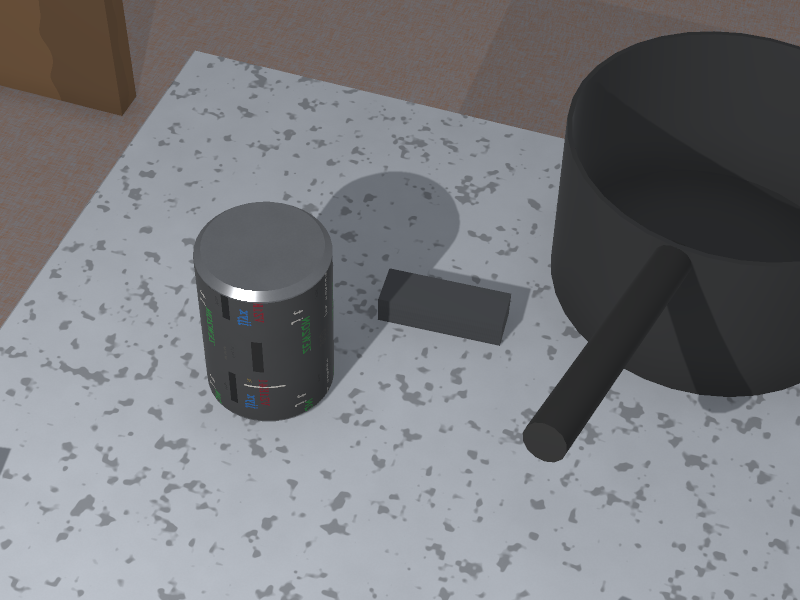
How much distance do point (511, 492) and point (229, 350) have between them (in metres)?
0.17

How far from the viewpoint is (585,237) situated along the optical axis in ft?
2.63

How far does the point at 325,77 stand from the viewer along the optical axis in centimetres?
243.0

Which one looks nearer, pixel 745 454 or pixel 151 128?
pixel 745 454

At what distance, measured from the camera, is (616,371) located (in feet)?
2.19

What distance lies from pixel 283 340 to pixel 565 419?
0.599 feet

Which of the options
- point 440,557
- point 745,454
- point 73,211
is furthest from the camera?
point 73,211

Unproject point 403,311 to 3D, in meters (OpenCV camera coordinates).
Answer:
(0.002, 0.007, 0.845)

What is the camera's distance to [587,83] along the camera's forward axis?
835 mm

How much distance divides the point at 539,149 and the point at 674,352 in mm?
218

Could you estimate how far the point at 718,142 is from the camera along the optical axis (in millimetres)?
929

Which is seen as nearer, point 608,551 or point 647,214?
point 608,551

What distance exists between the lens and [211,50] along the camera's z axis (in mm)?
2471

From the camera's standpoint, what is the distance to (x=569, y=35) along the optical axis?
8.292 feet

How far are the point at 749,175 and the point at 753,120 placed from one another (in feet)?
0.15

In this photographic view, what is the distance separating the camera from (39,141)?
230.2 centimetres

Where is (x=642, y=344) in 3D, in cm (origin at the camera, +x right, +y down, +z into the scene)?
(14.0, 2.6, 81.2)

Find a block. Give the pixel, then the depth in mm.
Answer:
(444, 306), 840 mm
